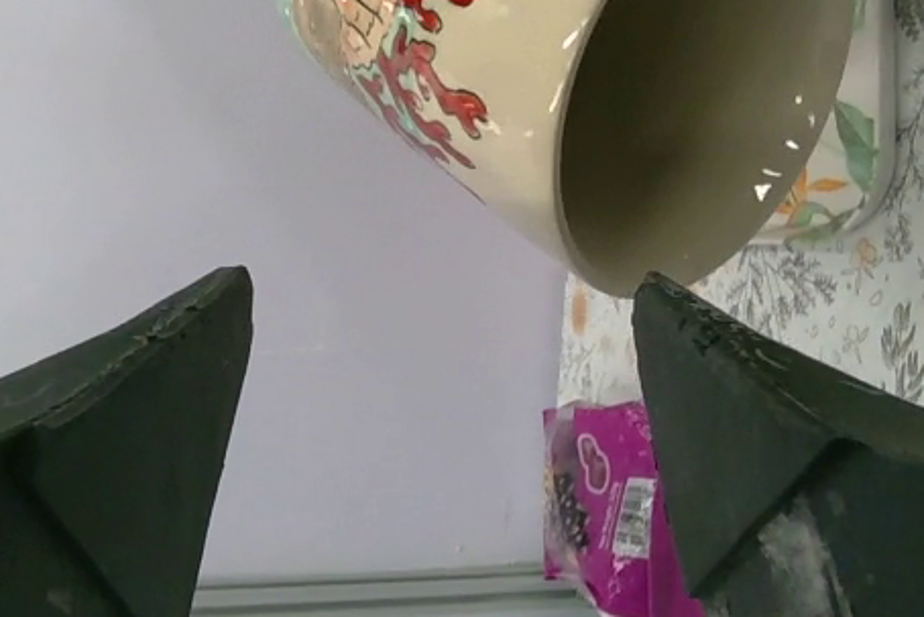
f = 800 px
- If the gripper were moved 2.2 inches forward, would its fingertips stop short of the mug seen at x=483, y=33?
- No
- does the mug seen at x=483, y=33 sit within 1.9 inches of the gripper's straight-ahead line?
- Yes
